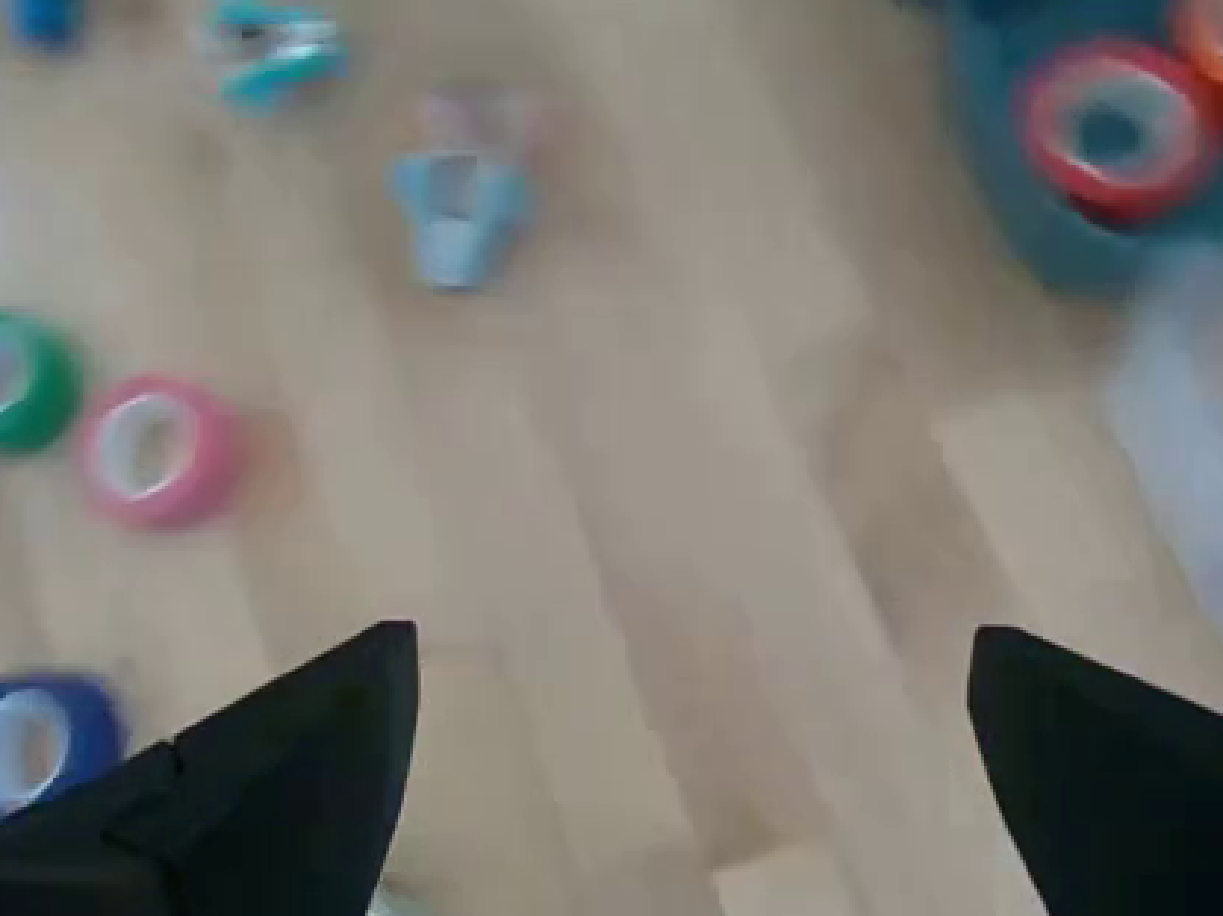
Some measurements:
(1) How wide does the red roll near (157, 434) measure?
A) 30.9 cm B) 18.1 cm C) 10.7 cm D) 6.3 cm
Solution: D) 6.3 cm
